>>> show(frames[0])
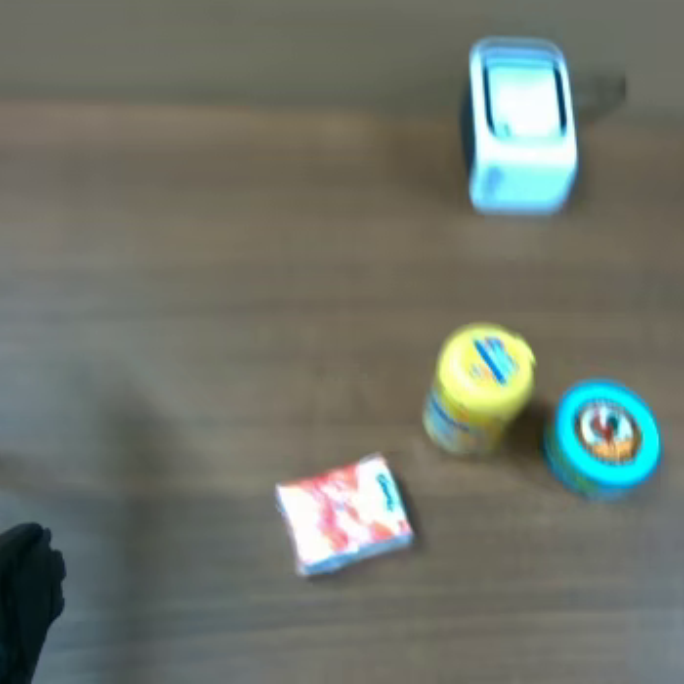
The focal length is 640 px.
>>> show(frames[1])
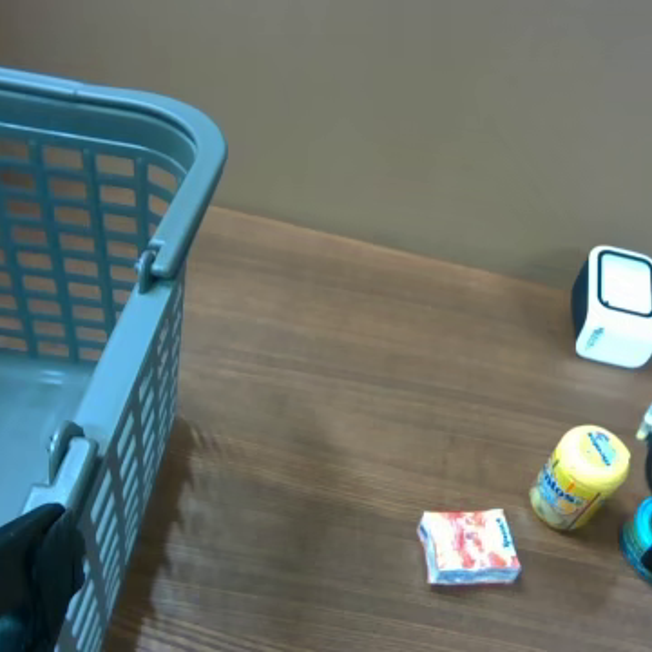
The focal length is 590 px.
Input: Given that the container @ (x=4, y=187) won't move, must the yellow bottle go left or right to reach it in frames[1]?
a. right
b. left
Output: b. left
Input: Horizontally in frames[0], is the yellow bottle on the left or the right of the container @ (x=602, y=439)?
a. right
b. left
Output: b. left
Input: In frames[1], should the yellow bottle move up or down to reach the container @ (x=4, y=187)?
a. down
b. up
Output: b. up
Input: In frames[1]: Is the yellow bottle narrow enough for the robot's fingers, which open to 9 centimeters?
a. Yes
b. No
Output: a. Yes
